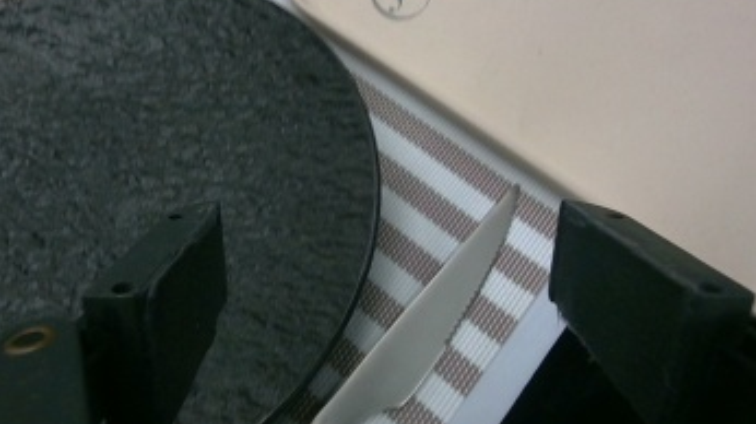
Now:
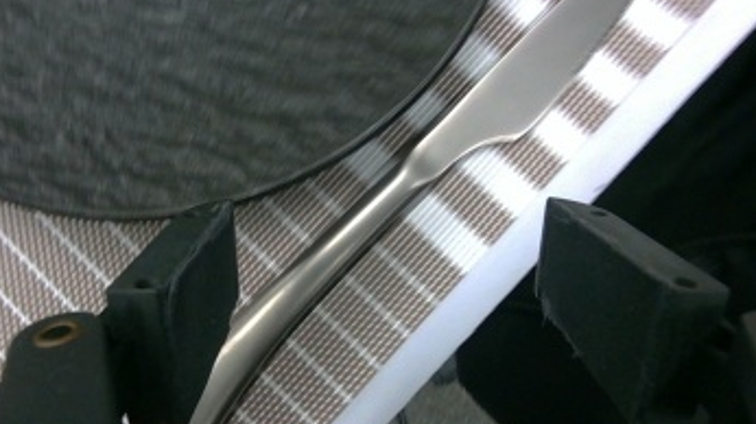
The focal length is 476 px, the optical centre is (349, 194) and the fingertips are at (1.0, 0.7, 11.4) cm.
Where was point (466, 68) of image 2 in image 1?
[356, 344]
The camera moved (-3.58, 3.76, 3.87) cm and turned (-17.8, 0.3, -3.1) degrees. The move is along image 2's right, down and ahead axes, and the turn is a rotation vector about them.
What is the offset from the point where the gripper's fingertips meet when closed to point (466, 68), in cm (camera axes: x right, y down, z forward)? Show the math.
Match in image 1: (356, 344)
Lens distortion: small
With the camera's turn undone = (356, 344) rotated by (17.8, -0.3, 3.1) degrees = (349, 192)
Shift in y = 192 - 68 = 124 px
Pixels from centre = 192 - 194 = -2 px
Depth = (focal length * move down - pixels from centre * move ahead) / shift = (476 * 3.76 - (-2) * 3.87) / 124 = (1789.76 - (-7.74)) / 124 = 1797.5 / 124 = 14.5 cm
Right of the camera = (x - centre x) * depth / focal length = (466 - 349) * 14.5 / 476 = 3.6 cm
Down from the camera = (y - centre y) * depth / focal length = (68 - 194) * 14.5 / 476 = -3.8 cm
From the fingertips = (right, down, depth) - fingertips = (3.6, -3.8, 14.5) - (1.0, 0.7, 11.4) = (2.6, -4.5, 3.1) cm
If I closed now, would that point be between the fingertips? no
